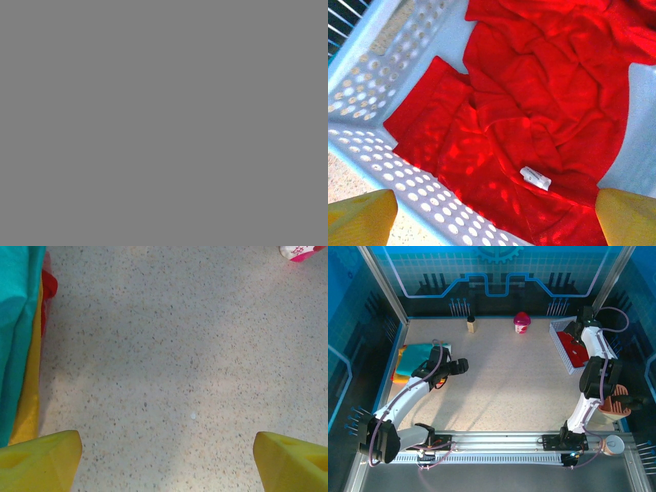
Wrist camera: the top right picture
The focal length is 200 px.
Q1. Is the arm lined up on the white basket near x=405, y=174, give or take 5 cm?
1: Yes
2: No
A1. 2

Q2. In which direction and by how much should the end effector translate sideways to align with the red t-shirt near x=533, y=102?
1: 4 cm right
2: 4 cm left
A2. 1

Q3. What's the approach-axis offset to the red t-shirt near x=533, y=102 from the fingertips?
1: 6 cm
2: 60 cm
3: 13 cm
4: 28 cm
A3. 3

